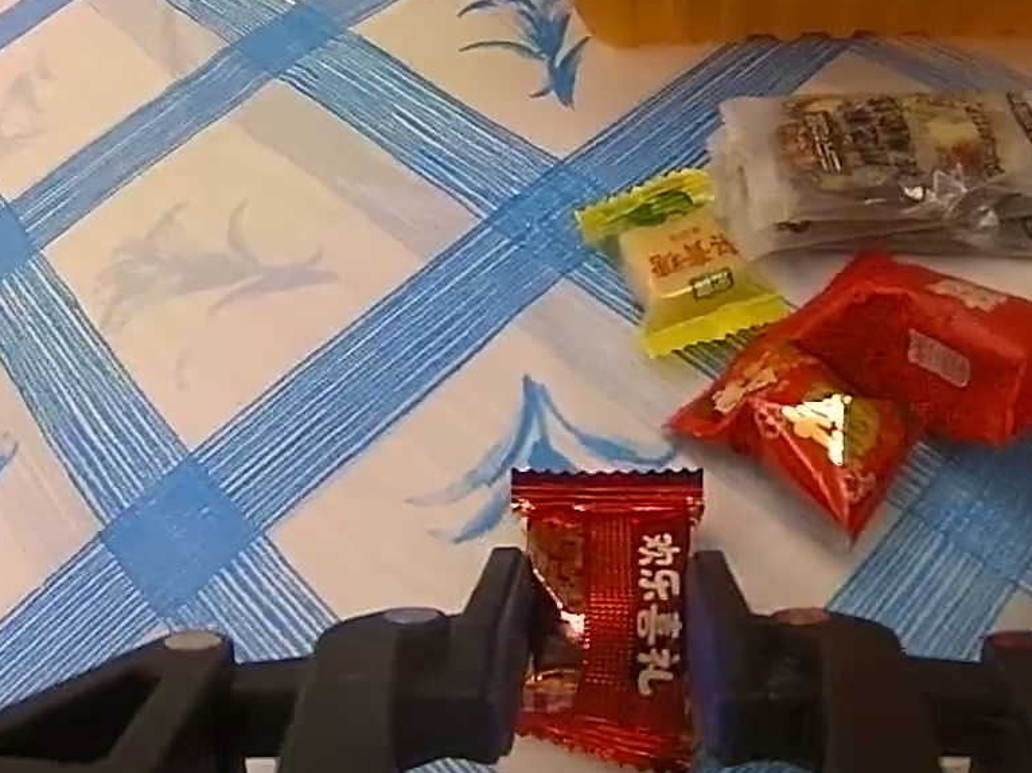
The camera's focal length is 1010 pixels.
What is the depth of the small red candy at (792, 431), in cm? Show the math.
Real span ≈ 2.2 cm
Edges: (770, 469), (830, 369)
Span in pixels = √((830 - 770)² + (469 - 369)²) = 117 px
Distance from the camera = focal length · real span / span in pixels = 1010 · 2.2 / 117 = 19.0 cm
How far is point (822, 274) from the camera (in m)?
0.22
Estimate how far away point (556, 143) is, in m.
0.25
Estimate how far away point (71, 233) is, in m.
0.25
